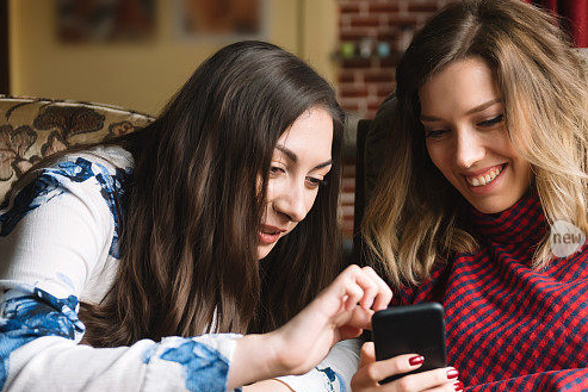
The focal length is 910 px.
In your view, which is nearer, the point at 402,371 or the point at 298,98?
the point at 402,371

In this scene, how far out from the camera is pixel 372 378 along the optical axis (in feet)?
3.76

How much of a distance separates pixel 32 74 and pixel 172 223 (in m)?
4.90

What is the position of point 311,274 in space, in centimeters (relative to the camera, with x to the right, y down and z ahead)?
(3, 13, 153)

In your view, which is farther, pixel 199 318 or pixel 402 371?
pixel 199 318

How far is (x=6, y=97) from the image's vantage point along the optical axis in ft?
6.08

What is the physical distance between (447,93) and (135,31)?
4.79 m

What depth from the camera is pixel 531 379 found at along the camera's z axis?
4.10 ft

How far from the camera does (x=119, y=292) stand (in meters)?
1.29

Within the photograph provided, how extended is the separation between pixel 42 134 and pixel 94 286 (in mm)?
552

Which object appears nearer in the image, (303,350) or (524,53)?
(303,350)

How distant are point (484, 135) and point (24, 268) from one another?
671 mm

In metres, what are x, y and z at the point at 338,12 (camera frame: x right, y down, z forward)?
(0.28, -1.17, 5.91)

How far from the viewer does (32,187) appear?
1207 millimetres

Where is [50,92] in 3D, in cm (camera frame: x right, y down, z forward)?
(-155, -66, 596)

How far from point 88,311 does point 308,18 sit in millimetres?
4738

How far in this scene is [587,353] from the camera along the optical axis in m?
1.25

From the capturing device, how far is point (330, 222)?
5.10 feet

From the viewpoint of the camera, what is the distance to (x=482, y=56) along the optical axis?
1.35 m

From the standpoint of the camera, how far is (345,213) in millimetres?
5773

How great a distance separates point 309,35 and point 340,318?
486 cm
